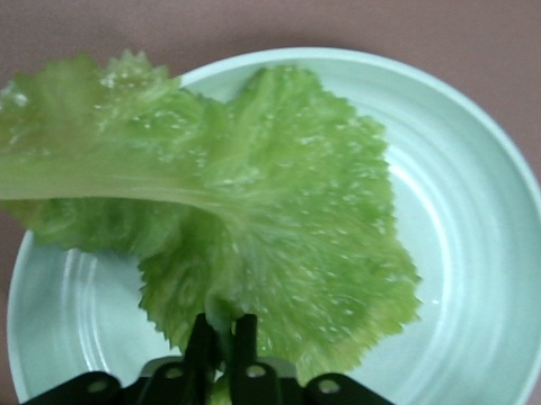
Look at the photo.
- How distant is the spot at (177, 269) from the crinkled bright green lettuce leaf at pixel (260, 209)?
- 3.6 centimeters.
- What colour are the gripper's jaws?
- Black
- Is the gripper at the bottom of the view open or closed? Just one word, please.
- Closed
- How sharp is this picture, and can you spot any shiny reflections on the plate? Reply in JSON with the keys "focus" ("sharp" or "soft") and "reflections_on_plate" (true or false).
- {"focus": "soft", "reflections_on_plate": true}
